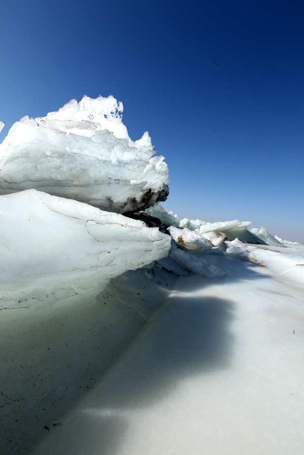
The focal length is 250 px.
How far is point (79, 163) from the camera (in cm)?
209.4
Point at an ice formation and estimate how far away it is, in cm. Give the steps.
Position in the image: (190, 239)
Endpoints: (168, 229), (211, 248)
Size in pixels = √((211 - 168)² + (248 - 229)²) = 47 px
Physical size ≈ 82.1 cm
Distance from the camera = focal length × physical size / size in pixels = 250 × 82.1 / 47 = 436.7 cm
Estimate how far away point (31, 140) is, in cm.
193.2
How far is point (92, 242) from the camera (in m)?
1.738
